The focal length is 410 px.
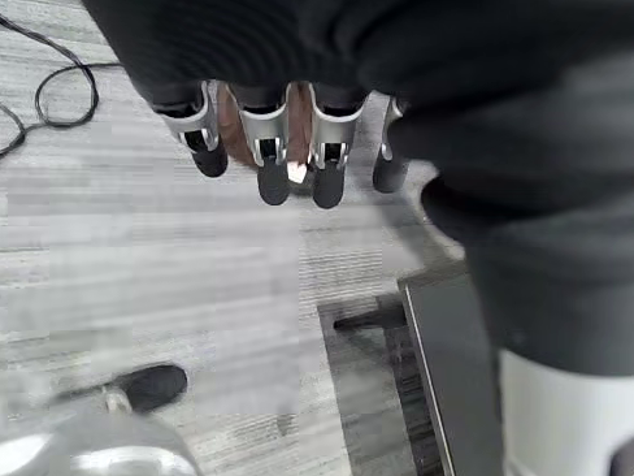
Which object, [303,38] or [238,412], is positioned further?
[238,412]

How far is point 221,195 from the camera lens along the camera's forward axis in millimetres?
726

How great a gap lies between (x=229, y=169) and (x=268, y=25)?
697 mm

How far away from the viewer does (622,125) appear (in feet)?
0.163

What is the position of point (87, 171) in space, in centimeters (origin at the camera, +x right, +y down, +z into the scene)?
(-36.2, -10.5, 63.7)

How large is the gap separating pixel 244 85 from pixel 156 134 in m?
0.675

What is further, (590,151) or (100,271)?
(100,271)

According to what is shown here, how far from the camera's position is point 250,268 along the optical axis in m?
0.713

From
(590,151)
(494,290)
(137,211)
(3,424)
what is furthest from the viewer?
(137,211)

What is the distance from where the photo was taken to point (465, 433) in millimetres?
494

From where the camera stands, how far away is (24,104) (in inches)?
24.39

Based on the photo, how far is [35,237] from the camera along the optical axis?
1.919 feet

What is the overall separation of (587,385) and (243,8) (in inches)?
3.39

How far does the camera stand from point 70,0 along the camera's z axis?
697 millimetres

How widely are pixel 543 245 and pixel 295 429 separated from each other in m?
0.696

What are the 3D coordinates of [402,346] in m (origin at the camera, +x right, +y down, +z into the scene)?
(0.171, 0.221, 0.822)

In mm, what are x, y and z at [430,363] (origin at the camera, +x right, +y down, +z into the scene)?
(150, 167, 538)

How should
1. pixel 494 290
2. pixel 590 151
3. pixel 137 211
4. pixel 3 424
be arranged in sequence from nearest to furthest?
pixel 590 151
pixel 494 290
pixel 3 424
pixel 137 211

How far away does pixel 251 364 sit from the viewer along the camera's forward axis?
2.196 ft

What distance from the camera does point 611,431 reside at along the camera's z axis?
72 millimetres

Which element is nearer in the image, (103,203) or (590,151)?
(590,151)

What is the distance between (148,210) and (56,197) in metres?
0.130

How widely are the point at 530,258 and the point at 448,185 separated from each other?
0.018 meters
